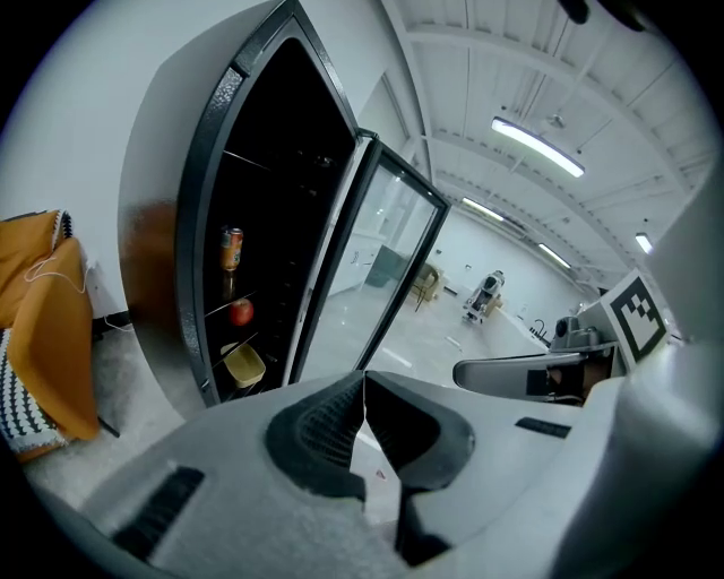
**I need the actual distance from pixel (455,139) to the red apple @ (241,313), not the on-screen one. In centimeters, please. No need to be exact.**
About 363 cm

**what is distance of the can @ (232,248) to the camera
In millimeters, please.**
About 372 mm

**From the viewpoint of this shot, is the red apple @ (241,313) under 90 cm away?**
Yes

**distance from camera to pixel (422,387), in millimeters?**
About 82 mm

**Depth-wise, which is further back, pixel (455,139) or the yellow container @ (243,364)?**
Pixel (455,139)

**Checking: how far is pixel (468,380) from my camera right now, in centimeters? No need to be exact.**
About 12 cm

